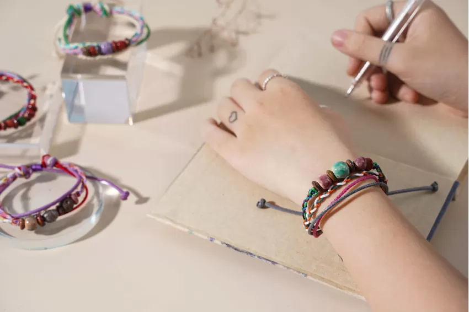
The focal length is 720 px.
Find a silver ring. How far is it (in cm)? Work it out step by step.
Position in the image: (385, 55)
Endpoints: (383, 73), (388, 41)
Span in the image = √((388 − 383)² + (73 − 41)²) = 32 px
Real span ≈ 2.3 cm
Depth = focal length × real span / span in the image = 720 × 2.3 / 32 = 51.7 cm
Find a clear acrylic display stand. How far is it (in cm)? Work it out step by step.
Position in the image: (103, 75)
Endpoints: (95, 122), (122, 4)
Span in the image = √((122 − 95)² + (122 − 4)²) = 121 px
Real span ≈ 9.3 cm
Depth = focal length × real span / span in the image = 720 × 9.3 / 121 = 55.3 cm
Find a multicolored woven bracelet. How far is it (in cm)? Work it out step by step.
Position in the image: (337, 182)
Endpoints: (302, 206), (371, 160)
Span in the image = √((371 − 302)² + (206 − 160)²) = 83 px
Real span ≈ 5.1 cm
Depth = focal length × real span / span in the image = 720 × 5.1 / 83 = 44.2 cm
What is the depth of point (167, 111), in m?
0.57
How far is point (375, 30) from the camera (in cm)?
56.4
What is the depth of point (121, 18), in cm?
59.9
